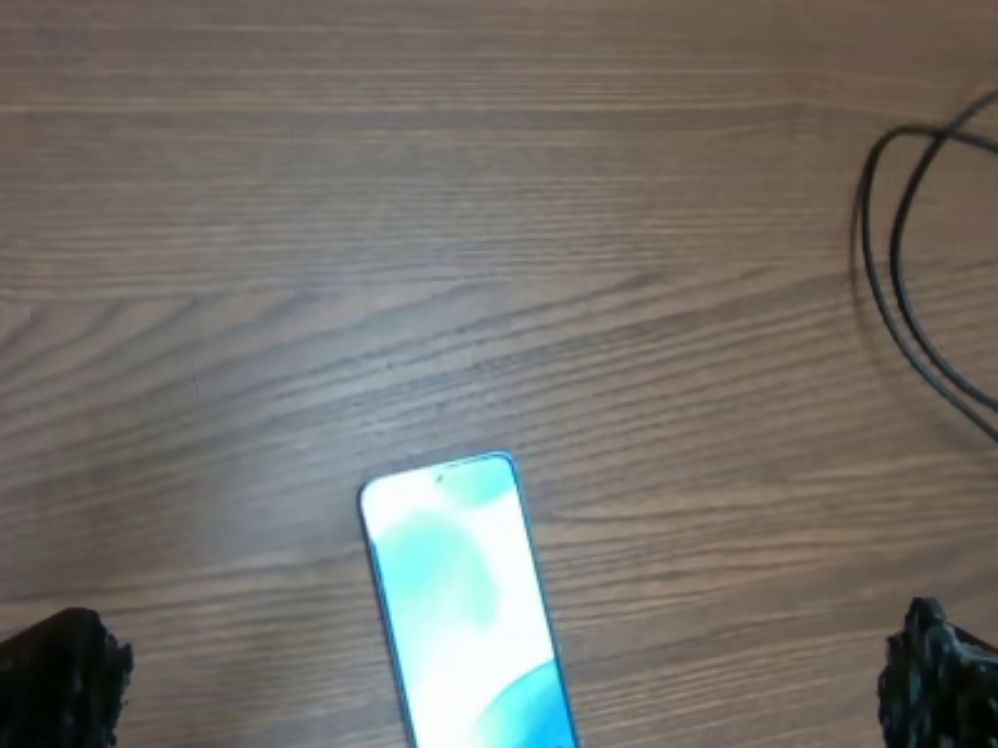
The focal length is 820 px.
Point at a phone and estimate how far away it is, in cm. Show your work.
Location: (442, 513)
Endpoints: (391, 654), (548, 621)
Size in the image = √((548 − 391)² + (654 − 621)²) = 160 px
Real size ≈ 7.5 cm
Distance from the camera = focal length × real size ÷ size in the image = 820 × 7.5 ÷ 160 = 38.4 cm
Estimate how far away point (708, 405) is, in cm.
44.3
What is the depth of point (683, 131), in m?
0.47
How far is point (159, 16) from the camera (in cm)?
38.9
